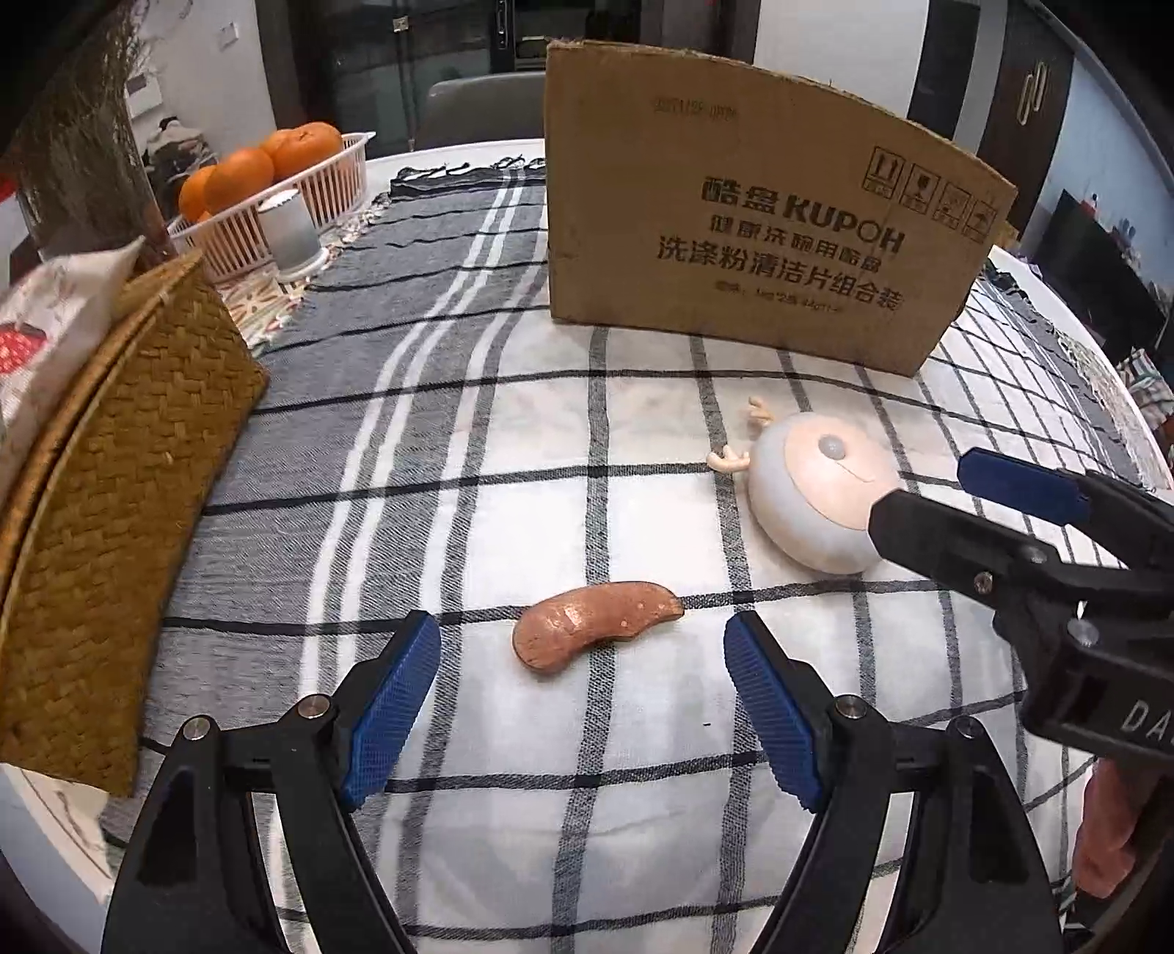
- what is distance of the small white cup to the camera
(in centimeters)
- 24.9 cm
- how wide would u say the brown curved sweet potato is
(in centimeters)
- 2.0 cm
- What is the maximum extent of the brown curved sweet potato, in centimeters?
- 5.2 cm
